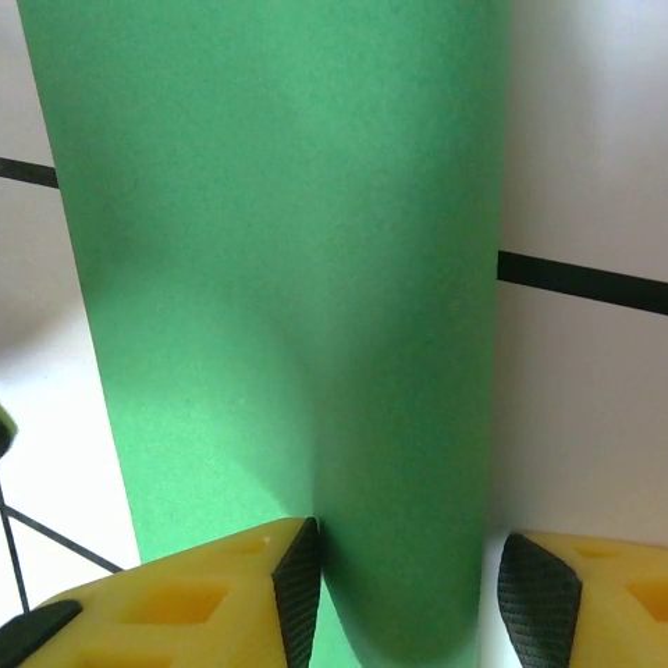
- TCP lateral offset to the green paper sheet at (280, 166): Left by 2.0 centimetres
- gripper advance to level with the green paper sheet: 0.8 centimetres
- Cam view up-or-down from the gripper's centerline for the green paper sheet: Up
